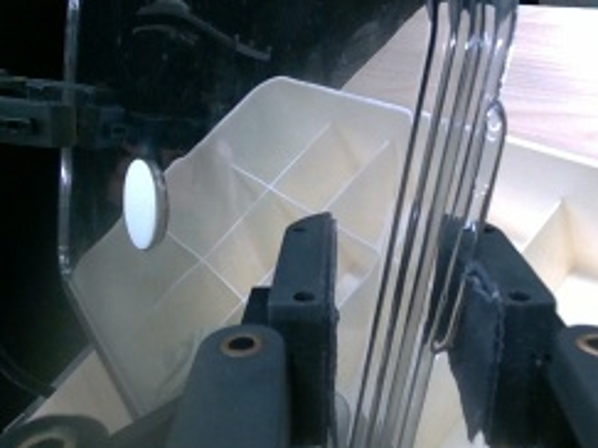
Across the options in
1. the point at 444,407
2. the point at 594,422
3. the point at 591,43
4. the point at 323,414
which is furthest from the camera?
the point at 591,43

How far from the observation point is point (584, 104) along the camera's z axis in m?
0.319

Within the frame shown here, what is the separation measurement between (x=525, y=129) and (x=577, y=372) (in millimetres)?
302

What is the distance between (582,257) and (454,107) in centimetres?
20.3

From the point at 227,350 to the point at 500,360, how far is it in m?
0.038

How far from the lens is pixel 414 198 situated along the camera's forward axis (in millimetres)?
79

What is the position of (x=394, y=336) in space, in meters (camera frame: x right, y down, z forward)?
(0.016, 0.018, 0.086)

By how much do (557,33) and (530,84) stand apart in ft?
0.177

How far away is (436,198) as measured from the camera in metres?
0.079

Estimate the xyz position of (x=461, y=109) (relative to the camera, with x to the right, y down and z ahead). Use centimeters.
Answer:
(2.4, -1.7, 7.6)

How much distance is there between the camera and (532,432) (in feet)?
0.244

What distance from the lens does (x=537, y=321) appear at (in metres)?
0.071

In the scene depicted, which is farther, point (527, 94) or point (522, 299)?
point (527, 94)

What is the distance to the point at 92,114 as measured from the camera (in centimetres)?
29.9

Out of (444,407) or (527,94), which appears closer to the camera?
(444,407)

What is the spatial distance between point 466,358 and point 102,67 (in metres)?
0.266

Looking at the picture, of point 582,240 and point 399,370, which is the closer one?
point 399,370

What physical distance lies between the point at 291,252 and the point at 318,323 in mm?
19

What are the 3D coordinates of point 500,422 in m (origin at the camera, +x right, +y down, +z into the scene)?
(0.029, 0.029, 0.075)

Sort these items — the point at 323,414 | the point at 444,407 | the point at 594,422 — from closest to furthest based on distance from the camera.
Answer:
the point at 594,422, the point at 323,414, the point at 444,407

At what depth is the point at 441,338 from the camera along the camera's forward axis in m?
0.087

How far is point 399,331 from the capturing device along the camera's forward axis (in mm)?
85

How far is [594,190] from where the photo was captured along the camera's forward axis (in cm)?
20.5
